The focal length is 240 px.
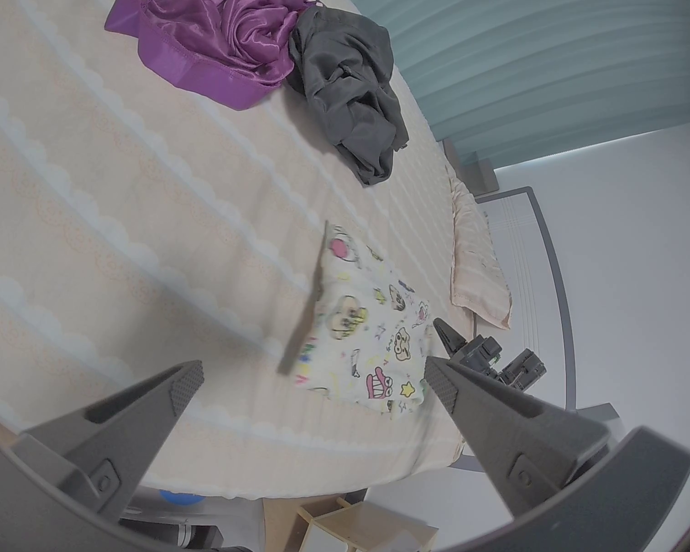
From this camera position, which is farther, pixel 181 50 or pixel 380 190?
pixel 380 190

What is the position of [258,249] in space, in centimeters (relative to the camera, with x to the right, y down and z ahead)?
(-8.2, -2.5, 21.5)

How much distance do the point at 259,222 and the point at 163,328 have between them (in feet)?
0.427

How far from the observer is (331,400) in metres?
0.277

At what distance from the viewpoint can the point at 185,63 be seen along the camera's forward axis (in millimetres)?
129

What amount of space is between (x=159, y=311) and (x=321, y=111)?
0.262 m

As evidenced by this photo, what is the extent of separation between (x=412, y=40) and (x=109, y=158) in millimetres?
1556

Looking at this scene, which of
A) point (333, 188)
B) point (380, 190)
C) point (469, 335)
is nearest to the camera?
point (333, 188)

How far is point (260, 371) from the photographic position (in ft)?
0.668

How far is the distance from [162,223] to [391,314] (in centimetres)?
27.9

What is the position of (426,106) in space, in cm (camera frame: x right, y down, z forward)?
(55.4, -106.2, 125.8)

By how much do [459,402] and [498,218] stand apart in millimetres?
1517

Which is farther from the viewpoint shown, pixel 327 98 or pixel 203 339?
pixel 327 98

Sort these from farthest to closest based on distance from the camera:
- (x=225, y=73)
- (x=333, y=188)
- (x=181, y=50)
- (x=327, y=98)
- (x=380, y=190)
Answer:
(x=380, y=190) > (x=333, y=188) > (x=327, y=98) > (x=225, y=73) > (x=181, y=50)

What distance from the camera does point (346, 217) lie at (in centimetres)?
33.9

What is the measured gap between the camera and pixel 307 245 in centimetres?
26.9

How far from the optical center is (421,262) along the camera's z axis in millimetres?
580

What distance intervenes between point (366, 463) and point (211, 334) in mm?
332

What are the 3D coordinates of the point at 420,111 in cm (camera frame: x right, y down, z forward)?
(39.7, -79.7, 98.8)

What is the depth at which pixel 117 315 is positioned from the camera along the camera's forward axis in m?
0.114

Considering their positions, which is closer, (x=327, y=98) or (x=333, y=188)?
(x=327, y=98)

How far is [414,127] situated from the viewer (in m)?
0.798

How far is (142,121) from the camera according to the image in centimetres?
12.4
